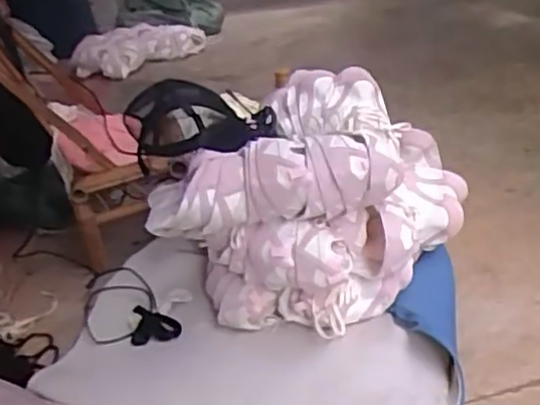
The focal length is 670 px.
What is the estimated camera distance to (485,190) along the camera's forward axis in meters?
1.649

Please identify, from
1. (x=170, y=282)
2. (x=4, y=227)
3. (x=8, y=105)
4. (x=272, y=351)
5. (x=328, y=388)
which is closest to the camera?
(x=328, y=388)

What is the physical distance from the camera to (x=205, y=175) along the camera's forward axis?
117.2 centimetres

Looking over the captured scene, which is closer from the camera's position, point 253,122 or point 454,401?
point 454,401

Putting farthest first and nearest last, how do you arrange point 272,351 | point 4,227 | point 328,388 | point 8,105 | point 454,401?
1. point 4,227
2. point 8,105
3. point 272,351
4. point 328,388
5. point 454,401

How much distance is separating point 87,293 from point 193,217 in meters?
0.433

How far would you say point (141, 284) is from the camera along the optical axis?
1.461m

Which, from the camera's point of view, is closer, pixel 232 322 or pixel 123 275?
pixel 232 322

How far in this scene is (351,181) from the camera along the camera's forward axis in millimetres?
1103

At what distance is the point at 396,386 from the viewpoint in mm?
1082

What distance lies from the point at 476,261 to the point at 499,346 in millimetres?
259

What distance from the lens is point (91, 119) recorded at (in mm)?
1652

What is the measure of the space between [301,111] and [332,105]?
0.208 ft

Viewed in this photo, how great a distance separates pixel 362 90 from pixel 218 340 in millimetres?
562

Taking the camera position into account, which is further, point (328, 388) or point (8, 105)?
point (8, 105)

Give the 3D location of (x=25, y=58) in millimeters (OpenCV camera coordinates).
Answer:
(-574, -342, 1677)

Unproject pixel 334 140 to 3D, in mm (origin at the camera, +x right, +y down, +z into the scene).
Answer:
(112, -108, 1150)

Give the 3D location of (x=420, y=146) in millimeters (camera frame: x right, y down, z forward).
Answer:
(302, -113, 1309)

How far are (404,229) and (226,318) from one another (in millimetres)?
380

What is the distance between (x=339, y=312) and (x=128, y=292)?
1.566 ft

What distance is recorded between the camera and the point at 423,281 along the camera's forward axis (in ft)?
4.134

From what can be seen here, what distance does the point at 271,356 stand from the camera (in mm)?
1259

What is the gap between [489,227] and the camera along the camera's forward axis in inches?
58.58
